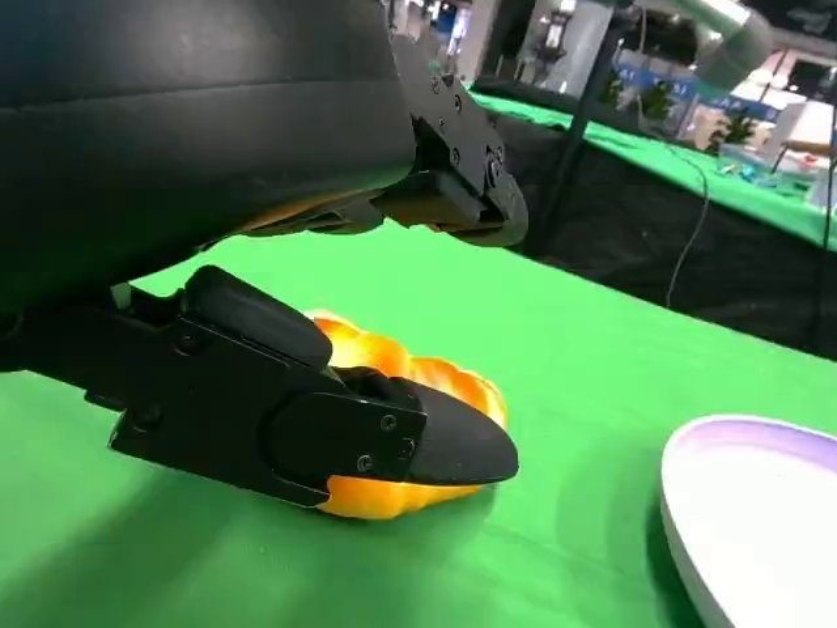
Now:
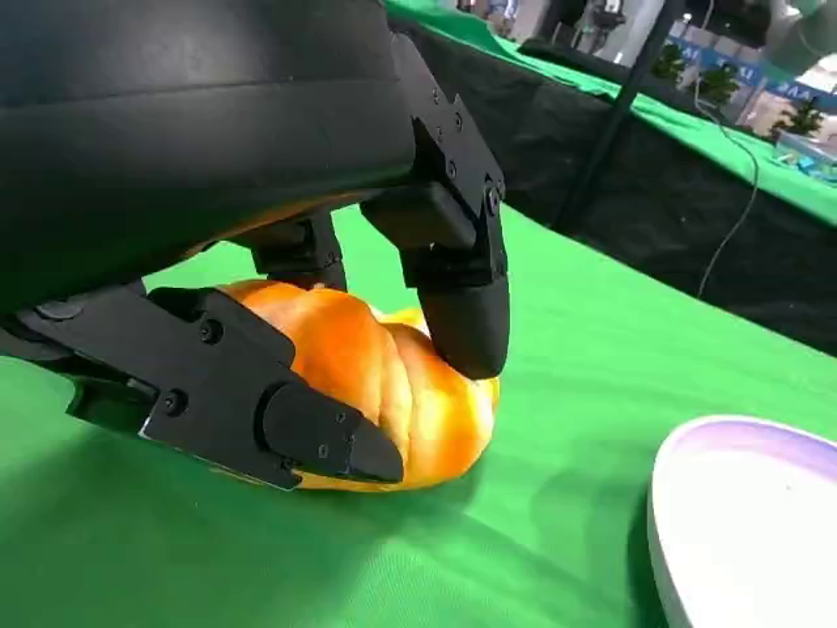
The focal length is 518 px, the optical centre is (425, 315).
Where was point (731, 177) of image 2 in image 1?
[683, 191]
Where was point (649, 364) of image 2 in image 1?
[636, 372]
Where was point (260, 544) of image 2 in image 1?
[311, 575]
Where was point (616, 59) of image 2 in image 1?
[561, 88]
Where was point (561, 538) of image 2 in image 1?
[585, 540]
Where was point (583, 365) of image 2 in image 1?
[577, 379]
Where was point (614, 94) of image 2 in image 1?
[566, 124]
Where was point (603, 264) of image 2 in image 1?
[578, 283]
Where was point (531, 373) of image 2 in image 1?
[530, 391]
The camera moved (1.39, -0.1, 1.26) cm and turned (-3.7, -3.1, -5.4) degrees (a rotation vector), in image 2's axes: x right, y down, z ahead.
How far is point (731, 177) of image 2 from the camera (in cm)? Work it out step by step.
In image 1: (683, 191)
Lens distortion: small
With the camera's turn undone = (683, 191) rotated by (3.7, 3.1, 5.4) degrees = (736, 178)
Shift in x = 736 - 731 = 5 px, too small to triangulate
Depth by eye ≈ 74.6 cm
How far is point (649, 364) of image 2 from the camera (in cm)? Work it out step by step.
In image 1: (636, 372)
Lens distortion: small
With the camera's turn undone = (636, 372) rotated by (3.7, 3.1, 5.4) degrees = (663, 361)
Shift in x = 663 - 649 = 14 px
Pixels from centre = 663 - 425 = 238 px
Depth = (focal length × move right - pixels from centre × move ahead) / shift = (518 × 1.39 - 238 × 1.26) / 14 = (720.02 - 299.88) / 14 = 420.14 / 14 = 30.0 cm
